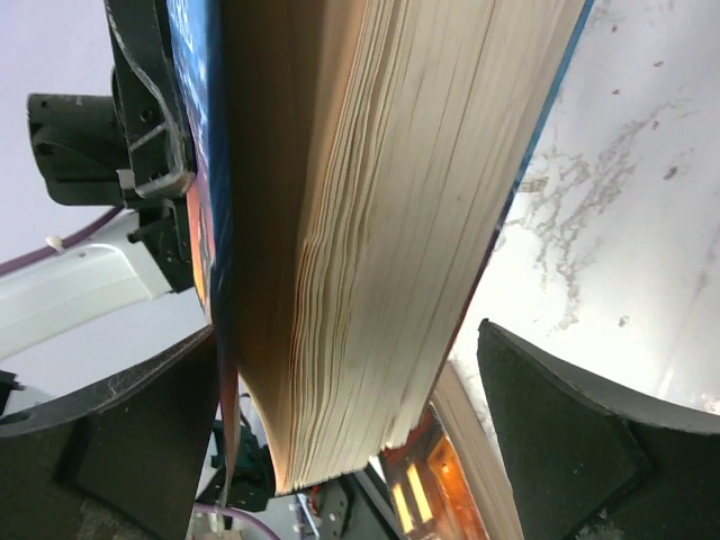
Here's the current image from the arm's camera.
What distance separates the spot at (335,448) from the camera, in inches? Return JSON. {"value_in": 5.8}
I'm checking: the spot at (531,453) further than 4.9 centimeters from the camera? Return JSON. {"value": true}
